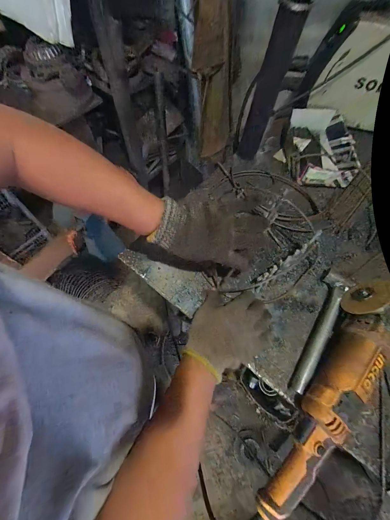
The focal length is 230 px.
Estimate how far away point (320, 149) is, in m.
0.576
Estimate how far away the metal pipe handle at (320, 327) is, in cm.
40.5
